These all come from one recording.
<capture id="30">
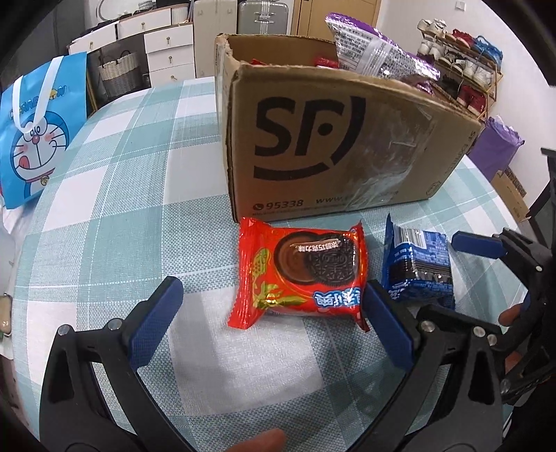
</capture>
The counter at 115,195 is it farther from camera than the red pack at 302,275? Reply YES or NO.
YES.
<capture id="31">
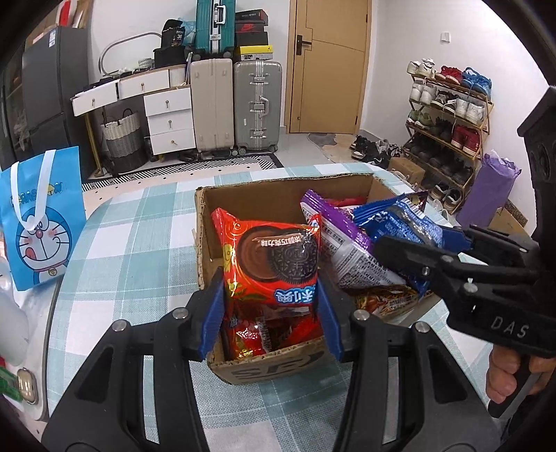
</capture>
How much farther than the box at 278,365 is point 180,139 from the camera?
Approximately 1362mm.
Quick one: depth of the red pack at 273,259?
Approximately 107mm.
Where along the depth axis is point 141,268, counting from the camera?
Approximately 237mm.
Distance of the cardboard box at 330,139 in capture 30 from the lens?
Approximately 97mm.
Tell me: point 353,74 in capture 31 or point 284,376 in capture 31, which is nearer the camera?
Point 284,376 in capture 31.
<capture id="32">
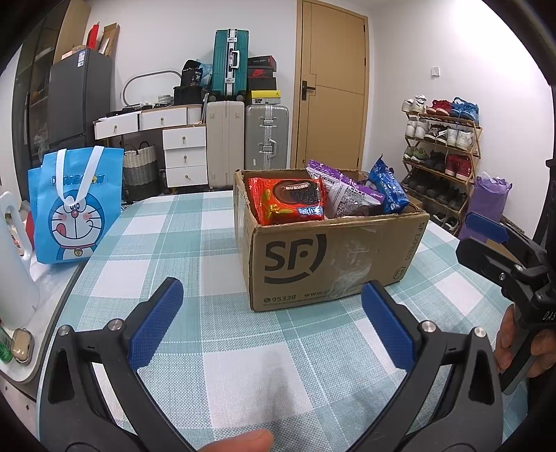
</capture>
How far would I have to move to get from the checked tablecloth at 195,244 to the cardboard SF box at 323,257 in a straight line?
Approximately 209mm.
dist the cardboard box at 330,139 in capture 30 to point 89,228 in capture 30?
Approximately 189mm.
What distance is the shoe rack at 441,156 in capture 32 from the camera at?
Approximately 1278mm.
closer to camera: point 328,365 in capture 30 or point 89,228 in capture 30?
Point 328,365 in capture 30.
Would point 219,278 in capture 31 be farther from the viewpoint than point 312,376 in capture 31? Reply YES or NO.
NO.
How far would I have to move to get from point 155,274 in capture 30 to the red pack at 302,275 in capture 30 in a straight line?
Approximately 91mm.
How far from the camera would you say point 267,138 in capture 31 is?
Approximately 1632mm.
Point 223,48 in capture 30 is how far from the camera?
Approximately 94mm.
